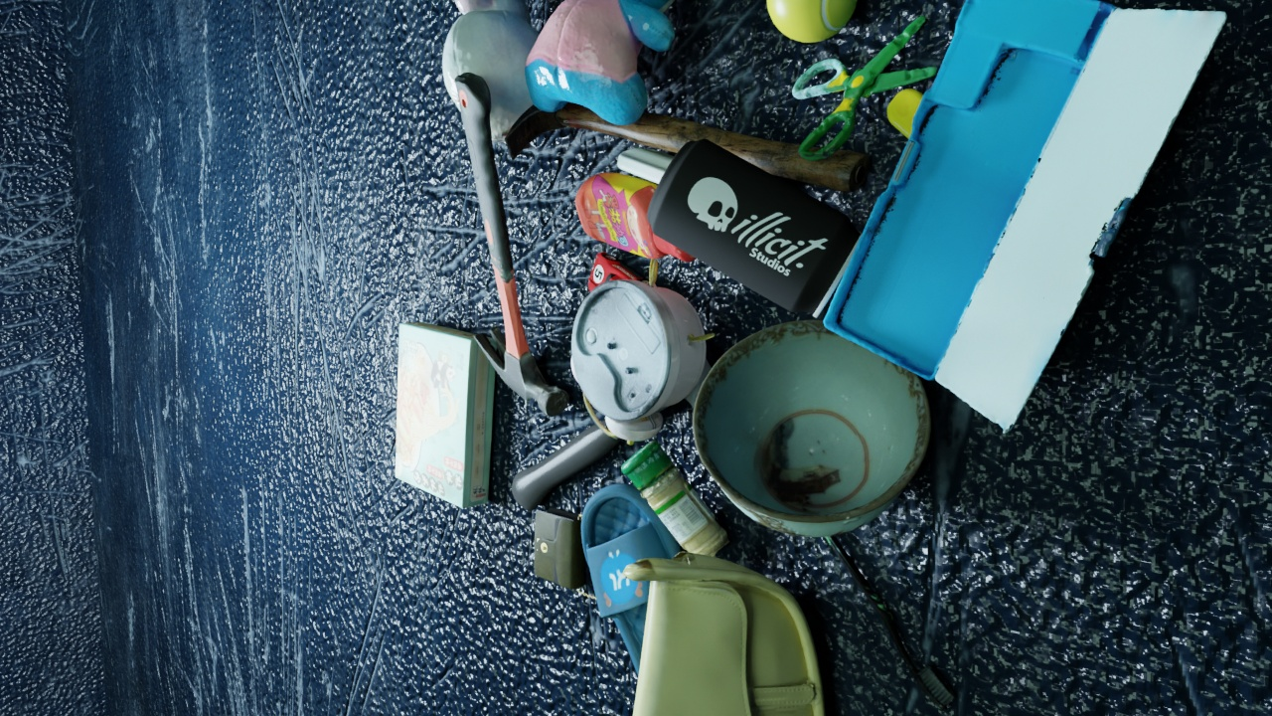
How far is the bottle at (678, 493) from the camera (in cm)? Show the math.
Opposite edges: (636, 452), (715, 554)
True span across the line of sight: about 11.2 cm
Apparent span = sqrt((715 - 636)^2 + (554 - 452)^2) = 129 px
Focal length: about 910 px
Depth = focal length * true span / apparent span = 910 * 11.2 / 129 = 79.0 cm
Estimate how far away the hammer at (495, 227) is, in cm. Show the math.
Opposite edges: (458, 75), (545, 414)
True span across the line of sight: about 33.9 cm
Apparent span = sqrt((545 - 458)^2 + (414 - 75)^2) = 350 px
Depth = focal length * true span / apparent span = 910 * 33.9 / 350 = 88.1 cm
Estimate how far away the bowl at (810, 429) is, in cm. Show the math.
Opposite edges: (692, 428), (930, 428)
True span across the line of sight: about 17.3 cm
Apparent span = 930 - 692 = 238 px
Depth = focal length * true span / apparent span = 910 * 17.3 / 238 = 66.1 cm
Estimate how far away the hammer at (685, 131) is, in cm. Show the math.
Opposite edges: (512, 127), (866, 166)
True span across the line of sight: about 29.6 cm
Apparent span = sqrt((866 - 512)^2 + (166 - 127)^2) = 356 px
Depth = focal length * true span / apparent span = 910 * 29.6 / 356 = 75.7 cm
